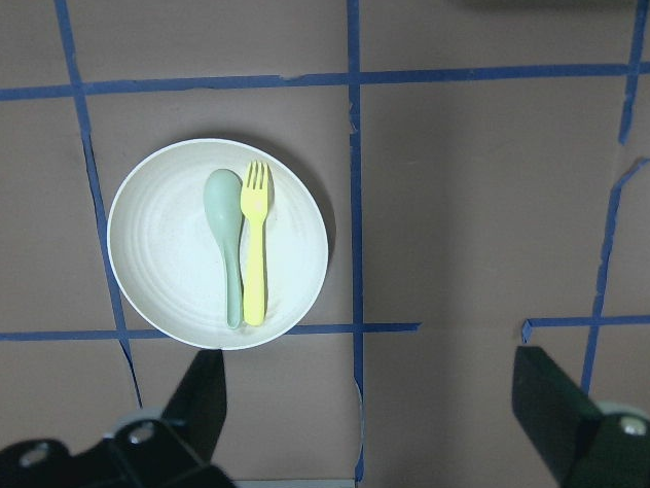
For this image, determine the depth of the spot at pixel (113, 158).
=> Around 17.1 inches
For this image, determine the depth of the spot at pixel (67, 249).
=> Around 18.2 inches
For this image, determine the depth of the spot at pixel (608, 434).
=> Around 3.8 inches
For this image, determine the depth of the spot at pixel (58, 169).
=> Around 17.3 inches
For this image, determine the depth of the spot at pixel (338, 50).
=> Around 15.9 inches
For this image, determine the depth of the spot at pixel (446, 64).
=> Around 16.0 inches
